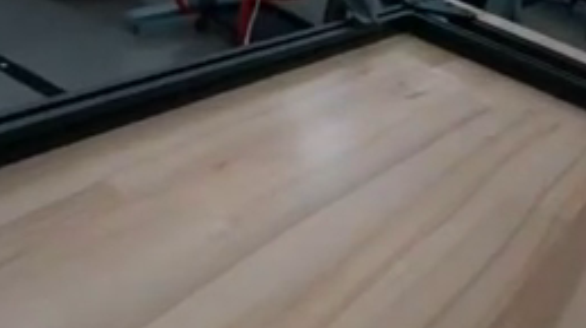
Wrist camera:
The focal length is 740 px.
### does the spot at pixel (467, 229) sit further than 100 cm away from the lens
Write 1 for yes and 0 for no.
0

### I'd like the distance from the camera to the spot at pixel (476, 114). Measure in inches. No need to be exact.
Depth: 23 in.

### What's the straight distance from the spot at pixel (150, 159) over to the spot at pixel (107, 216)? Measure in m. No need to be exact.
0.06 m

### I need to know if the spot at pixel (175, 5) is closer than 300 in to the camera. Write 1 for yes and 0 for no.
1

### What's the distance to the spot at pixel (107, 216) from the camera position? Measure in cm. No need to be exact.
The spot at pixel (107, 216) sits about 38 cm away.

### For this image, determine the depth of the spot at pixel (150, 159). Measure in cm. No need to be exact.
Its depth is about 44 cm.

